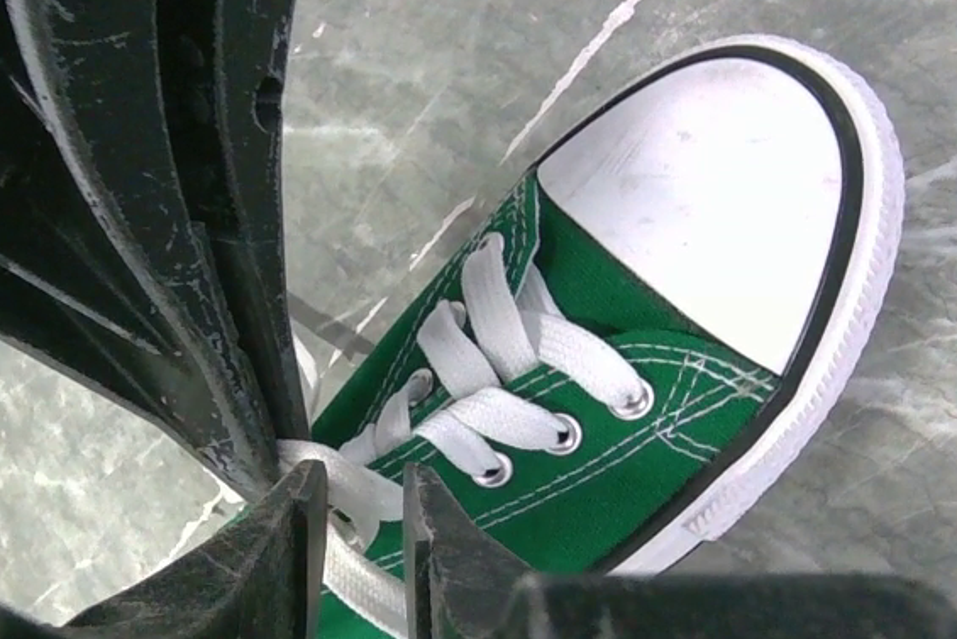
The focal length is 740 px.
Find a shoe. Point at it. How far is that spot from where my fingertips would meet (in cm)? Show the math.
Where the fingertips would meet: at (364, 480), depth ≈ 14.9 cm
Shoe: at (610, 366), depth ≈ 15.1 cm
Forward = object depth - fingertip depth = 15.1 - 14.9 = 0.2 cm
Right of the fingertips ≈ 5.0 cm
Down from the fingertips ≈ -2.3 cm
Distance = sqrt(forward^2 + right^2 + down^2) = sqrt(0.2^2 + 5.0^2 + (-2.3)^2) = 5.5 cm
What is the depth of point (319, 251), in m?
0.258
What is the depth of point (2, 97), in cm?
11.3
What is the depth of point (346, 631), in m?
0.181
